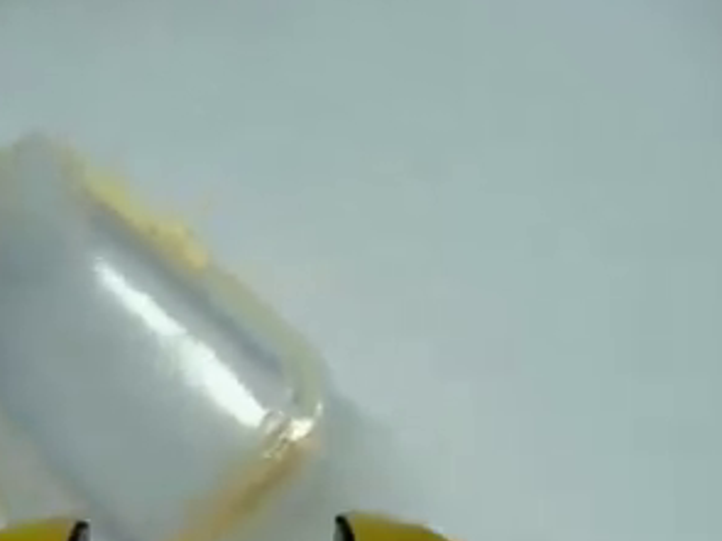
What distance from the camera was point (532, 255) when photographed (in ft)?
0.773

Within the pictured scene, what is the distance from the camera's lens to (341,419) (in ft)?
0.672

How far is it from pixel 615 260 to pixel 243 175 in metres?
0.192

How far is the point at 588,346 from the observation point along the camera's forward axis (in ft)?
0.719

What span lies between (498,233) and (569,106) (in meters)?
0.101

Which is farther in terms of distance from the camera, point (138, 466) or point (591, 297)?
point (591, 297)

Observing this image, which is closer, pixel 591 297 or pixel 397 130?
pixel 591 297

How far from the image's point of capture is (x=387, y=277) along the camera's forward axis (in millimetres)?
230

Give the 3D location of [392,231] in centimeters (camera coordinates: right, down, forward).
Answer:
(1.5, -1.8, 23.9)

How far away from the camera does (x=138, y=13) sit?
1.020 feet

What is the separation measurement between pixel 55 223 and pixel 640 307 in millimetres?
303

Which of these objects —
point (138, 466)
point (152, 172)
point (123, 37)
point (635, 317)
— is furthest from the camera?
point (123, 37)

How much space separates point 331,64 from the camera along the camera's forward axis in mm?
283

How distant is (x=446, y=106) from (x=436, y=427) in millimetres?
164

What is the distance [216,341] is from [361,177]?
105mm

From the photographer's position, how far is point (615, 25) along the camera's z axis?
307mm

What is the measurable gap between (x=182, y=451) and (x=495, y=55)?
273mm

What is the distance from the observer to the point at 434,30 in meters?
0.296

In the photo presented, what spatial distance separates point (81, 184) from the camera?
0.250m

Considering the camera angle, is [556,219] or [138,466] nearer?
[138,466]

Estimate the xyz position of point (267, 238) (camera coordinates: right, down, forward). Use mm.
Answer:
(-43, -15, 237)

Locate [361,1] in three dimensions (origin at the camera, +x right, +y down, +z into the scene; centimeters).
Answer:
(1.0, -17.4, 30.8)

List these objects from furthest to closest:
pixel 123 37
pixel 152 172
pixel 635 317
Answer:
pixel 123 37 > pixel 152 172 > pixel 635 317
